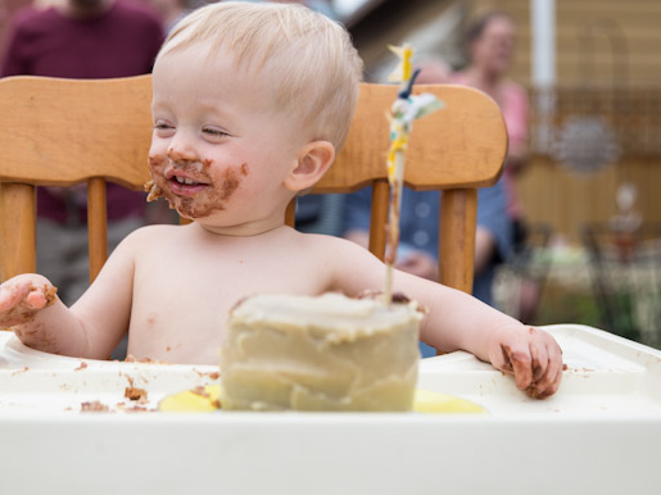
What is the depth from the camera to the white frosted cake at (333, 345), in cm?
87.4
